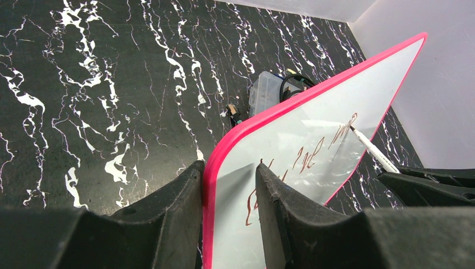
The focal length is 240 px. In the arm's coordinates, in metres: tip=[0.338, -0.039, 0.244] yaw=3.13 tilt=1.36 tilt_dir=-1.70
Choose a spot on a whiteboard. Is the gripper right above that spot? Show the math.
Whiteboard: pixel (294, 137)
Going straight down, the gripper lands at: (229, 165)
Error right in the picture ≈ 0.048 m
Error up in the picture ≈ 0.027 m
Picture right, in the arm's axes = (cos(yaw), sin(yaw)) = (cos(3.13), sin(3.13)) = (-1.000, 0.012)
Picture up, in the arm's axes = (-sin(yaw), cos(yaw)) = (-0.012, -1.000)
Move = error right × picture right + error up × picture up = 0.048 × (-1.000, 0.012) + 0.027 × (-0.012, -1.000) = (-0.048, -0.026) m
New position = tip + move = (0.338, -0.039) + (-0.048, -0.026) = (0.290, -0.065) m
Length of the move = √((-0.048)² + (-0.026)²) = 0.055 m
Lined up (within 0.02 m)? 0.055 ≥ 0.02, so no
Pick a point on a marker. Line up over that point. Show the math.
Marker: pixel (388, 166)
Going straight down, the gripper lands at: (229, 165)
Error right in the picture ≈ 0.227 m
Error up in the picture ≈ 0.045 m
Picture right, in the arm's axes = (cos(yaw), sin(yaw)) = (cos(3.13), sin(3.13)) = (-1.000, 0.012)
Picture up, in the arm's axes = (-sin(yaw), cos(yaw)) = (-0.012, -1.000)
Move = error right × picture right + error up × picture up = 0.227 × (-1.000, 0.012) + 0.045 × (-0.012, -1.000) = (-0.228, -0.042) m
New position = tip + move = (0.338, -0.039) + (-0.228, -0.042) = (0.110, -0.081) m
Length of the move = √((-0.228)² + (-0.042)²) = 0.232 m
Already lined up (within 0.02 m)? 0.232 ≥ 0.02, so no
